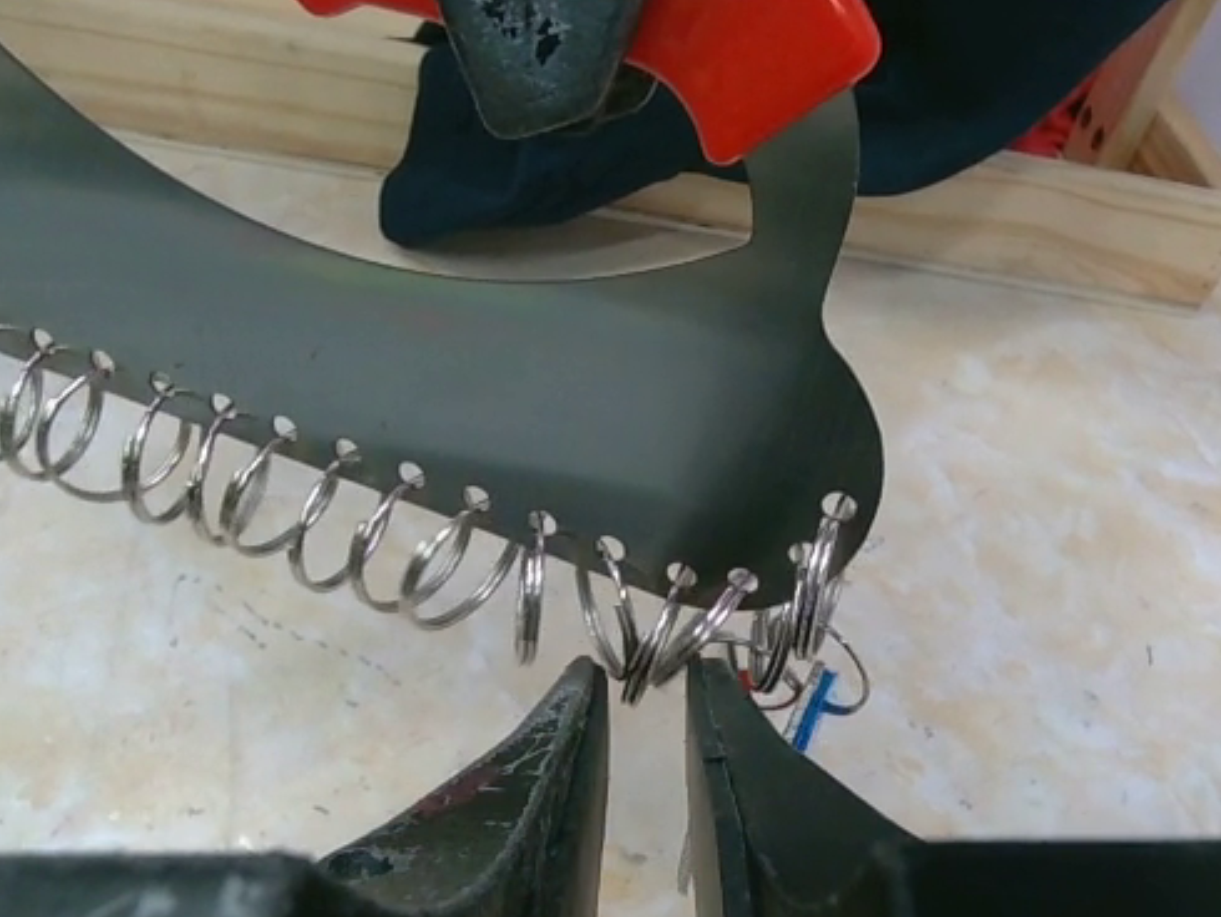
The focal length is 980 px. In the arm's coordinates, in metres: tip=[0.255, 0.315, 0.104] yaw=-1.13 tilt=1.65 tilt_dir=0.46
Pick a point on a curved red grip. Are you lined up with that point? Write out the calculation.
Curved red grip: pixel (758, 31)
Spot straight below the gripper: (653, 681)
Gap right in the picture ≈ -0.005 m, ignoring height (the point only appears right of the landing spot because of the viewpoint)
Gap up in the picture ≈ 0.010 m
Picture right, in the arm's axes = (cos(yaw), sin(yaw)) = (cos(-1.13), sin(-1.13)) = (0.427, -0.904)
Picture up, in the arm's axes = (-sin(yaw), cos(yaw)) = (0.904, 0.427)
Move = gap right · picture right + gap up · picture up = -0.005 · (0.427, -0.904) + 0.010 · (0.904, 0.427) = (0.007, 0.009) m
New position = tip + move = (0.255, 0.315) + (0.007, 0.009) = (0.262, 0.324) m
Distance to move = √(0.007² + 0.009²) = 0.011 m
Lined up (within 0.02 m)? 0.011 < 0.02, so yes
